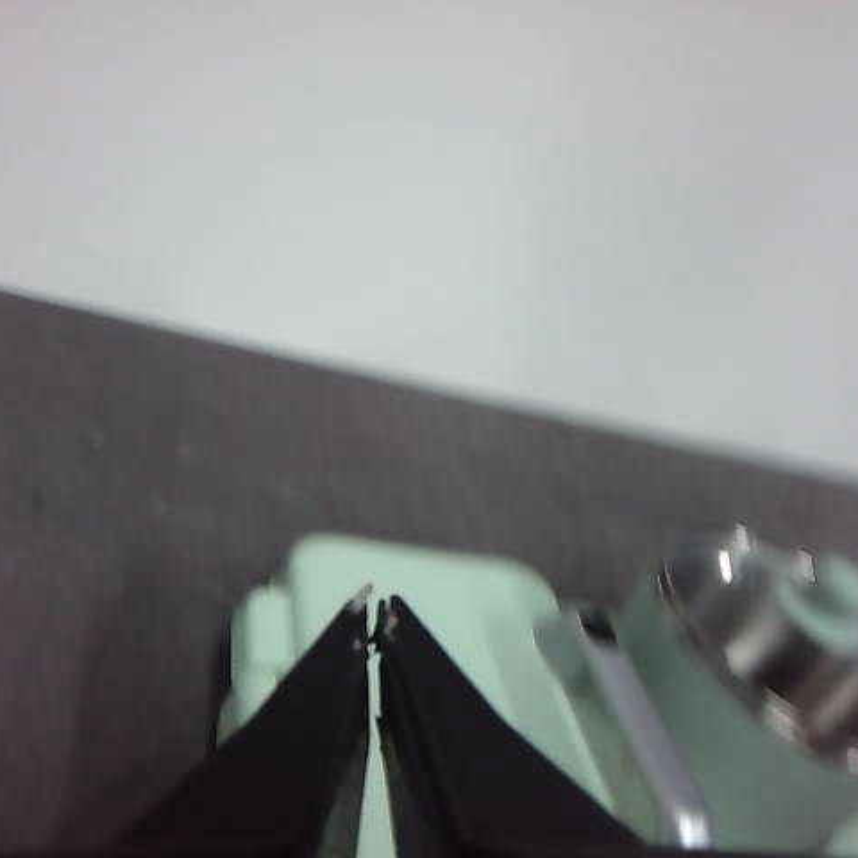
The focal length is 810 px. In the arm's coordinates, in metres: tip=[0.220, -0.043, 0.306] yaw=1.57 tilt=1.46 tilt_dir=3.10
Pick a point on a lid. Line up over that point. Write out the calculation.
Lid: pixel (783, 621)
Going straight down, the gripper lands: below the image
Gap right in the image ≈ 0.283 m
Gap up in the image ≈ 0.254 m
Image right, in the arm's axes = (cos(yaw), sin(yaw)) = (cos(1.57), sin(1.57)) = (0.001, 1.000)
Image up, in the arm's axes = (-sin(yaw), cos(yaw)) = (-1.000, 0.001)
Move = gap right × image right + gap up × image up = 0.283 × (0.001, 1.000) + 0.254 × (-1.000, 0.001) = (-0.254, 0.283) m
New position = tip + move = (0.220, -0.043) + (-0.254, 0.283) = (-0.034, 0.240) m
Distance to move = √((-0.254)² + 0.283²) = 0.380 m
Lined up before moving (within 0.02 m)? 0.380 ≥ 0.02, so no
